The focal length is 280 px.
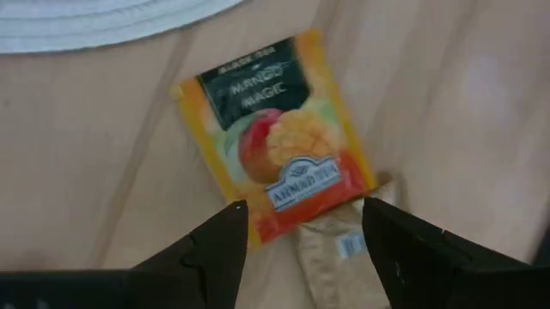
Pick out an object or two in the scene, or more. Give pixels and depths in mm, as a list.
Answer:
- orange sachet [275, 163]: 119 mm

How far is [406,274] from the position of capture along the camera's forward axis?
7.6 cm

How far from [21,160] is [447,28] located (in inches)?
7.92

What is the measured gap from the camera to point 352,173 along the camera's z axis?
12.9 centimetres

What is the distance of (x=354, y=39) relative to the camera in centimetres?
13.2

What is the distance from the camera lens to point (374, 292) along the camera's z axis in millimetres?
139

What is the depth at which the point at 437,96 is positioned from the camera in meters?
0.149

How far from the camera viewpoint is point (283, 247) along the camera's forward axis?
128 mm

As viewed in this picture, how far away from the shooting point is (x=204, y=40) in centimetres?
11.3

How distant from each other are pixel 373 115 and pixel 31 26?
14.2cm

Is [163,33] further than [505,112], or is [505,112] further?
[505,112]

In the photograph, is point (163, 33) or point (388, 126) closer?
point (163, 33)

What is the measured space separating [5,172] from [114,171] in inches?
1.35

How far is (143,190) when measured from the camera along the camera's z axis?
0.111 metres

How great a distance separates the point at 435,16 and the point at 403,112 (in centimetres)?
5.3

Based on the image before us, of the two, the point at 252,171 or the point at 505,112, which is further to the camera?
the point at 505,112

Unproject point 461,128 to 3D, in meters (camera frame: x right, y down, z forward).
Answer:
(0.104, -0.016, 0.156)

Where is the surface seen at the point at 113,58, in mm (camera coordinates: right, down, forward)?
(-62, -37, 104)
